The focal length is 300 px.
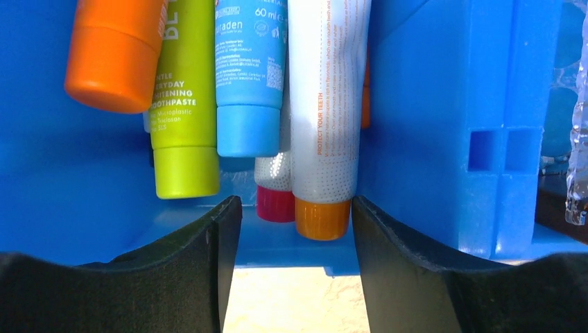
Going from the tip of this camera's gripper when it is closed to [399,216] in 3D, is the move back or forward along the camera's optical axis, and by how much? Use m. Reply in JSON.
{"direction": "back", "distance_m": 0.019}

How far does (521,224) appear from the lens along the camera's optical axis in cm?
8.2

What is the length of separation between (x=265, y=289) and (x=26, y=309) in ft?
0.606

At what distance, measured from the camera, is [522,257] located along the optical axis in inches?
3.34

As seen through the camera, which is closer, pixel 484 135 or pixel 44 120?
pixel 484 135

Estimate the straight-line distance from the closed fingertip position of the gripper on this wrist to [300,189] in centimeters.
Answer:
1.1

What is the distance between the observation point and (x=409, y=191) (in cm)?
11.9

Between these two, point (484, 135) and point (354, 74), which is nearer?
point (484, 135)

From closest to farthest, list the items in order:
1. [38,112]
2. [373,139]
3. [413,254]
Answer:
[413,254]
[38,112]
[373,139]

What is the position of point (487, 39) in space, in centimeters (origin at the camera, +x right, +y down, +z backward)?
(4.7, -3.3, -7.5)

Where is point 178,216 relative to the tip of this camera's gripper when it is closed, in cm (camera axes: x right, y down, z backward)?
(-7.1, 1.2, -3.2)

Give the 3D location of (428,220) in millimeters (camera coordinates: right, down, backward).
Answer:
(43, 17, -101)

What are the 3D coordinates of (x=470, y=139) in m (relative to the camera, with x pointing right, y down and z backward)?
(0.046, -0.009, -0.081)

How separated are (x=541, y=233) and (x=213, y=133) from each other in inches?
6.63

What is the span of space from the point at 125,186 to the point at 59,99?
51 mm

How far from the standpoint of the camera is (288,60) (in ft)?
0.463

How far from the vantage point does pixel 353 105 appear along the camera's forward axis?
0.132 meters

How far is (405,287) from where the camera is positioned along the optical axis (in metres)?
0.075

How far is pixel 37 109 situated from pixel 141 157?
0.063m

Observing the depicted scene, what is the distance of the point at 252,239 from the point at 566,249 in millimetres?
156

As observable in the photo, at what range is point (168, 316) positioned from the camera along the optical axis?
0.217 ft

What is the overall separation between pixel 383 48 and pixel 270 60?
0.056 metres

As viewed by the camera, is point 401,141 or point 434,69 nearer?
point 434,69

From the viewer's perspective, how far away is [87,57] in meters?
0.103

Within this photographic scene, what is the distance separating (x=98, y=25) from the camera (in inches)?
4.13

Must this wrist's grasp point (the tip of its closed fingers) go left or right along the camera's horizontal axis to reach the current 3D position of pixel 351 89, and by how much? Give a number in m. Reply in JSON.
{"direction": "right", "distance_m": 0.024}

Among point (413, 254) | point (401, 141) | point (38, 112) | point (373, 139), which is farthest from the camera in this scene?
point (373, 139)
